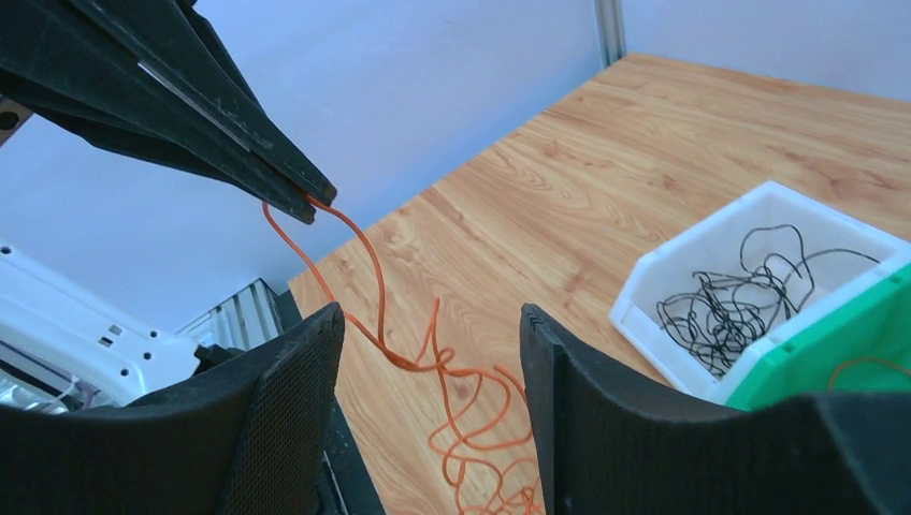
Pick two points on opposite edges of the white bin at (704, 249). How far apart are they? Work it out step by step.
Physical size ≈ 18.4 cm
Edges: (646, 357), (838, 213)
Size in pixels = sqrt((838 - 646)^2 + (357 - 213)^2) = 240 px
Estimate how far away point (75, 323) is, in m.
0.336
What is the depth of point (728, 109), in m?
0.612
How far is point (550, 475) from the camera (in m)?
0.100
